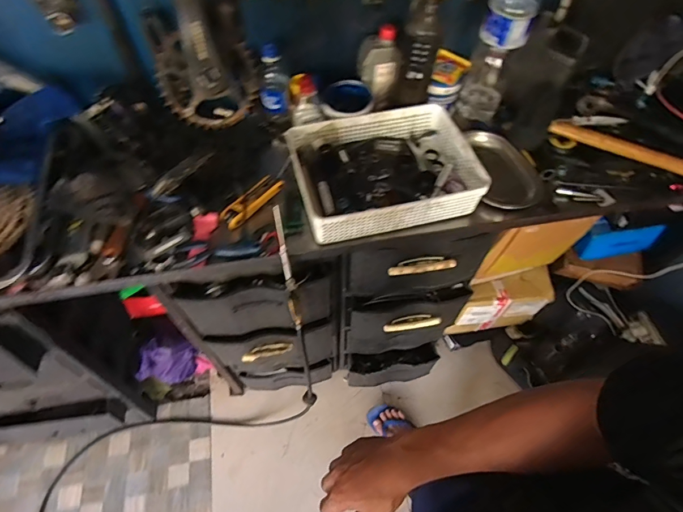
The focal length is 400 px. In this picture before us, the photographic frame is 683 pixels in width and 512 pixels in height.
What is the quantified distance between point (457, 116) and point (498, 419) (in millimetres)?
732

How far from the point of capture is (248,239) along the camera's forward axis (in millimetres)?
713

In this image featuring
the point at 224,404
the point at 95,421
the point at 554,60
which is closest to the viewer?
the point at 554,60

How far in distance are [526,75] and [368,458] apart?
82.6cm

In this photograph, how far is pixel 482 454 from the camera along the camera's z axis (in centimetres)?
41.8

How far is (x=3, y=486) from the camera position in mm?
1262

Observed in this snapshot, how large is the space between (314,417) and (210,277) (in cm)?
80.1

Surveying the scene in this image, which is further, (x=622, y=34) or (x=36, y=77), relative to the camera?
(x=622, y=34)

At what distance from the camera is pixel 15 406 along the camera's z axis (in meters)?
1.059

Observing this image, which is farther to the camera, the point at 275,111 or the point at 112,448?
the point at 112,448

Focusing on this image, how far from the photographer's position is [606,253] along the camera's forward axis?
1113 millimetres

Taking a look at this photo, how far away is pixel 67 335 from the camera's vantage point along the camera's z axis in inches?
36.94

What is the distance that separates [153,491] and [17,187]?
3.404 feet

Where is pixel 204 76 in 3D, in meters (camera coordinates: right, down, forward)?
(-0.189, -0.248, 0.553)

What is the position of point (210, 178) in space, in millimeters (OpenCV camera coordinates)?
(-256, -151, 782)

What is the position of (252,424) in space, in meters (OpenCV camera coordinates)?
(-0.300, 0.567, 1.343)

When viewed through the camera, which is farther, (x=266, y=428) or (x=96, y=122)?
(x=266, y=428)

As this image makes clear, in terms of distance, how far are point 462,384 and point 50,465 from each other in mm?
1383

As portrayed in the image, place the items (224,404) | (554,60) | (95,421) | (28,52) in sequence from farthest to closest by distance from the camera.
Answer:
(224,404) > (95,421) > (554,60) > (28,52)

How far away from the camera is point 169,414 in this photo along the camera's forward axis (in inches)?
53.53

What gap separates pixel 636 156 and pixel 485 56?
35.2 centimetres

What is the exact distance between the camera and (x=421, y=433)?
45.6cm

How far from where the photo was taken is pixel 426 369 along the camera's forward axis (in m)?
1.322
